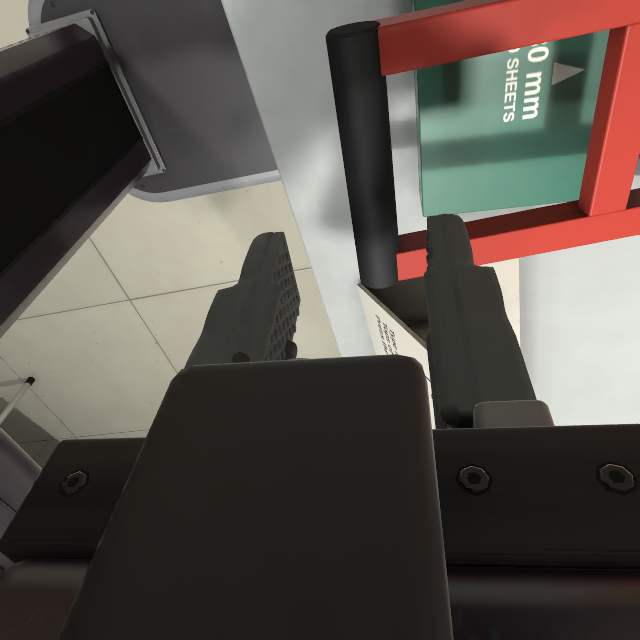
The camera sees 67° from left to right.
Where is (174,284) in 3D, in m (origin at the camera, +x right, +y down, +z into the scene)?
(-0.423, -0.103, 1.407)

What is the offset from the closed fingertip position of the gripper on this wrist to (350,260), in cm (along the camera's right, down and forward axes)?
(0.9, -2.4, 19.2)

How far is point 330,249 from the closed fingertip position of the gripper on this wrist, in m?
0.190

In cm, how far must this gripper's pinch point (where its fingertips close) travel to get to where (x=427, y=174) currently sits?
13.9

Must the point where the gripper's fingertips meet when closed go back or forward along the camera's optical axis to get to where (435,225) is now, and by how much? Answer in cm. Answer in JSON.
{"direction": "back", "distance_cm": 1.8}

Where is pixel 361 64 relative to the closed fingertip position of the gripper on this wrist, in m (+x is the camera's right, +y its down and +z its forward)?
(0.000, -0.060, -0.007)

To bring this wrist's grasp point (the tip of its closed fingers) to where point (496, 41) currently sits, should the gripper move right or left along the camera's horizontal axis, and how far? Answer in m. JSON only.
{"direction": "right", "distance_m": 0.043}

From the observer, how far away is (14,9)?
981 mm

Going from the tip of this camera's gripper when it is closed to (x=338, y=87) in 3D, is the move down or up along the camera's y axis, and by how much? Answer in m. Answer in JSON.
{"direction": "up", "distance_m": 0.056}

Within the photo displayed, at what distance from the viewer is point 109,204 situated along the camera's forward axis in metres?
0.741

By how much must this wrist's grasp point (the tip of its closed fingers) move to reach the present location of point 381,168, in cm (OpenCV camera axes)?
(0.9, -3.5, 1.5)

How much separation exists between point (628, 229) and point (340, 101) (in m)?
0.132

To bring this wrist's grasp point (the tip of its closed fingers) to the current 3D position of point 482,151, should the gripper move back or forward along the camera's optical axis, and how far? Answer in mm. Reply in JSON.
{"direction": "forward", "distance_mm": 103}

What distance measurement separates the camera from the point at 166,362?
5.341ft

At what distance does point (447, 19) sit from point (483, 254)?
89 mm

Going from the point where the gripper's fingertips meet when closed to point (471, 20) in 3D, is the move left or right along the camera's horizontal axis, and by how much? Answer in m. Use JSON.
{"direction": "right", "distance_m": 0.034}

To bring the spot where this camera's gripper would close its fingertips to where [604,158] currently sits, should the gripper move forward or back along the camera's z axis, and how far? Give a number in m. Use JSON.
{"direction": "forward", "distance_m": 0.023}

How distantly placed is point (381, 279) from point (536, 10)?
0.336ft

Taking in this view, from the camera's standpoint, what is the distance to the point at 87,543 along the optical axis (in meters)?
0.068

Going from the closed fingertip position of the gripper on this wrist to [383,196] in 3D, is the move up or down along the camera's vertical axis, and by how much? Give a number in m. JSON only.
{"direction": "up", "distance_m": 0.026}
